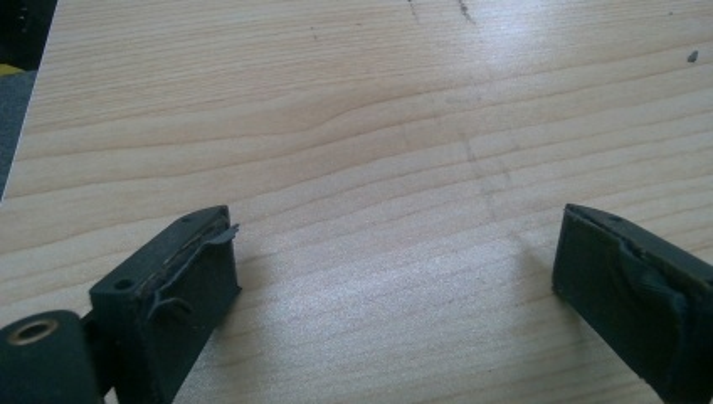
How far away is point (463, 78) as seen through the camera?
13.6 cm

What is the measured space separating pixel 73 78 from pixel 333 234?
11.9 cm

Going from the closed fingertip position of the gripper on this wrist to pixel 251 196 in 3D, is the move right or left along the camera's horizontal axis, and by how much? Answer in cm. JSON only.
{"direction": "left", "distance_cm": 4.2}

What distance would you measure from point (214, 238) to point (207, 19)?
116 millimetres

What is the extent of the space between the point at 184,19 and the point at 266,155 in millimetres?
82

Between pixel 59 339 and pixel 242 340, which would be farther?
pixel 242 340

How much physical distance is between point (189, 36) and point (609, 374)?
18.1 centimetres

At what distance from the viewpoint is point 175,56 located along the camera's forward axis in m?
0.142

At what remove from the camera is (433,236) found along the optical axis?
10.7 centimetres

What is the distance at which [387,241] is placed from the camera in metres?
0.106

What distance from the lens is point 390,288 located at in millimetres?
100

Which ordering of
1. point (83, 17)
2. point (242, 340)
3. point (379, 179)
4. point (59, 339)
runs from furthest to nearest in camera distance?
1. point (83, 17)
2. point (379, 179)
3. point (242, 340)
4. point (59, 339)

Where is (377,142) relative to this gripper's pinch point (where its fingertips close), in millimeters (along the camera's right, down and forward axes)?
(-3, -28, 9)

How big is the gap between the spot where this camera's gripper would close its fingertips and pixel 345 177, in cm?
2.0

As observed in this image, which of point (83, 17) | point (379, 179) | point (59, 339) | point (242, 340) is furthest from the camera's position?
point (83, 17)

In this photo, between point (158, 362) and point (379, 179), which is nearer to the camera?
point (158, 362)

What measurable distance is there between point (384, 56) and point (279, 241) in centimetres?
8.3

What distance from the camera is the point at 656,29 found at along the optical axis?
0.147m

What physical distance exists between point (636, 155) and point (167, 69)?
0.557 feet

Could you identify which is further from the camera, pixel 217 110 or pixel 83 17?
pixel 83 17

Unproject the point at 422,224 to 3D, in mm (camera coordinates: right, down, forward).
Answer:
(20, 7, 109)

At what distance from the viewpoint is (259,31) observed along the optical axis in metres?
0.148

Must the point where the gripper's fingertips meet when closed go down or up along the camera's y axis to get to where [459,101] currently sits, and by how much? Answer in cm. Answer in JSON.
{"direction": "up", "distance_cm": 4.3}

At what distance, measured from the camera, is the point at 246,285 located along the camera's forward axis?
0.101 meters

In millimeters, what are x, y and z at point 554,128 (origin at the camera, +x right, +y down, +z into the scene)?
(68, -25, 125)

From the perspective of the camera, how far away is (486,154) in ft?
0.394

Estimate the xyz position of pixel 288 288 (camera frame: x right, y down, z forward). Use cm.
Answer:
(-1.9, 2.4, 10.1)
